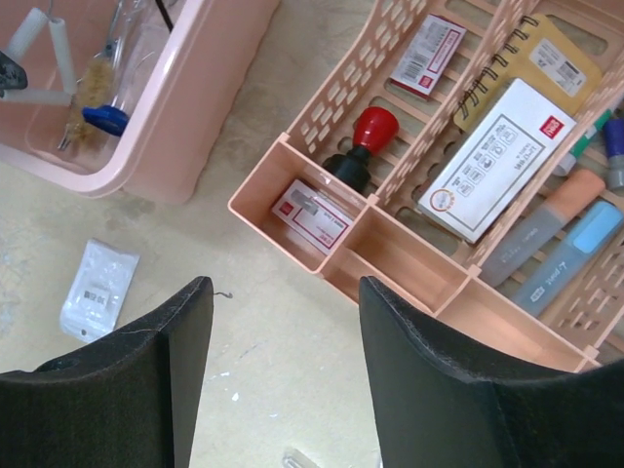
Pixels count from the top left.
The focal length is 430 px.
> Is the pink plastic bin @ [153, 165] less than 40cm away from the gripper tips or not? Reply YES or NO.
YES
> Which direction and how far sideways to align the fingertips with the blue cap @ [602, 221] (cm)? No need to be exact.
right by 24
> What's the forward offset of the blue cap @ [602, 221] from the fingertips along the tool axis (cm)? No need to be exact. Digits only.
13
